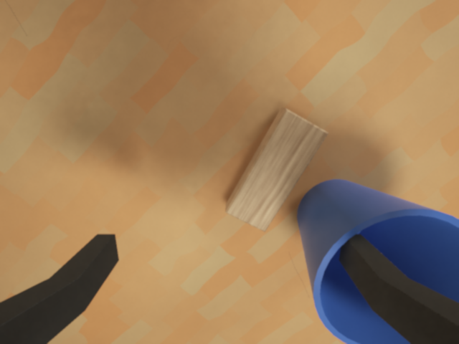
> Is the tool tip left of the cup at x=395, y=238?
Yep
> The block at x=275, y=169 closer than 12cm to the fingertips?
Yep
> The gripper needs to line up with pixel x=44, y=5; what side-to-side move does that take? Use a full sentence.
The sideways correction needed to align the end effector with pixel x=44, y=5 is 4.4in left.
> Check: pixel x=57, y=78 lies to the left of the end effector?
Yep
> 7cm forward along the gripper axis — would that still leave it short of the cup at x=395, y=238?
Nope
